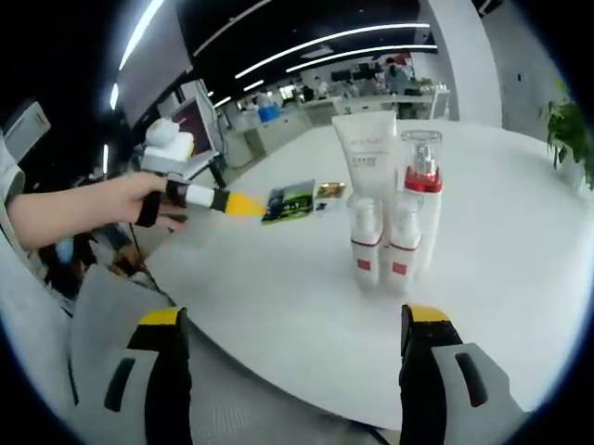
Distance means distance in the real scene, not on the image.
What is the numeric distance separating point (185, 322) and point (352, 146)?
0.192 metres

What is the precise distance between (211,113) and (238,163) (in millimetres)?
3301

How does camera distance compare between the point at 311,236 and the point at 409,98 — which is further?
the point at 409,98

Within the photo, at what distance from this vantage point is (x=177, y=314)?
8.4cm

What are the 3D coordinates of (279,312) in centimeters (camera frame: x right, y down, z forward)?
(-1.8, 11.5, 23.3)

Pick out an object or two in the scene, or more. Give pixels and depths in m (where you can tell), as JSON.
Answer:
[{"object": "white tube", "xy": [366, 158], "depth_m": 0.171}, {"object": "clear pump bottle", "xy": [420, 176]}]

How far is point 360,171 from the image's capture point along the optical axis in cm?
18.2

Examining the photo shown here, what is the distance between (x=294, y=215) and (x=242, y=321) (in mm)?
233

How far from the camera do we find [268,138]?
9.453 feet

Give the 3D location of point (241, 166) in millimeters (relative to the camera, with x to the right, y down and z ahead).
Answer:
(-1043, -1130, 3733)

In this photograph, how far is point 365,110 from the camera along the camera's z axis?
1.971 meters

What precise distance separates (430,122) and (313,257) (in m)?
0.937

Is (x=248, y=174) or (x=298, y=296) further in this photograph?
(x=248, y=174)

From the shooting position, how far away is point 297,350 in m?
0.184

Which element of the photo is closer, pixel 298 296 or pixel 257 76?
pixel 298 296

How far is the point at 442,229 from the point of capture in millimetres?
243

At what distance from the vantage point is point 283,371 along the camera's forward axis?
6.58 inches

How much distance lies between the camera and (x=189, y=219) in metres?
0.589
